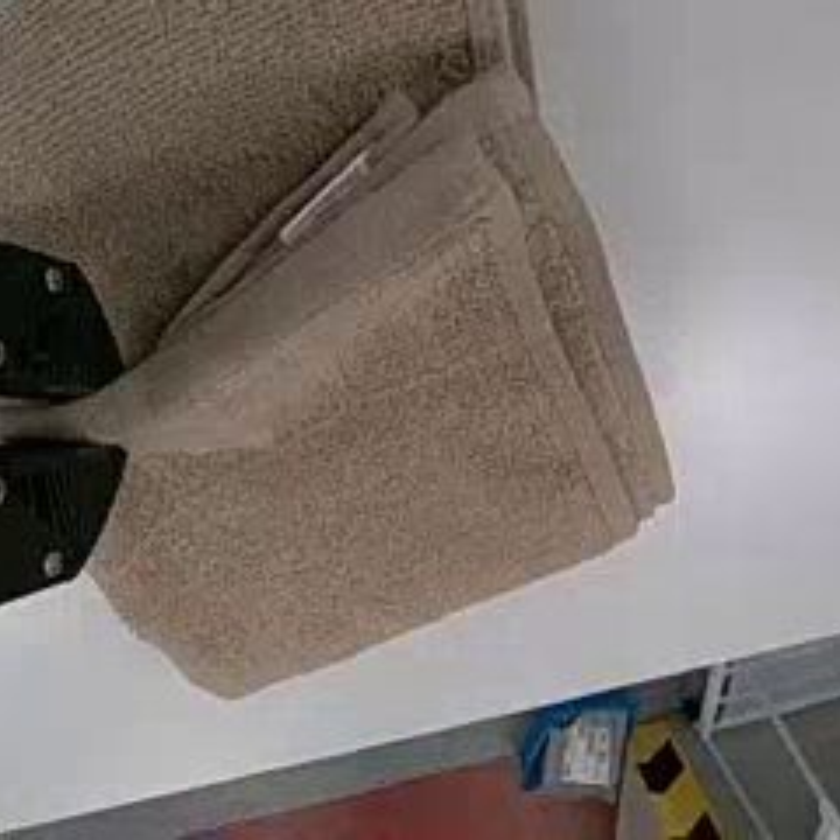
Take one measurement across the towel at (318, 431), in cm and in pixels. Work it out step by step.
Physical size ≈ 17.4 cm
Edge pixels: (96, 575), (600, 251)
Size in pixels = sqrt((600 - 96)^2 + (575 - 251)^2) = 599 px
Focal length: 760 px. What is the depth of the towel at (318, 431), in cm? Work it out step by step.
Distance from the camera = focal length * physical size / size in pixels = 760 * 17.4 / 599 = 22.1 cm
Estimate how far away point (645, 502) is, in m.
0.249
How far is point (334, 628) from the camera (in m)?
0.261
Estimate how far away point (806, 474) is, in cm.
33.0
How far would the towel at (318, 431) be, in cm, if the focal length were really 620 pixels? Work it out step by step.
Distance from the camera = focal length * physical size / size in pixels = 620 * 17.4 / 599 = 18.0 cm
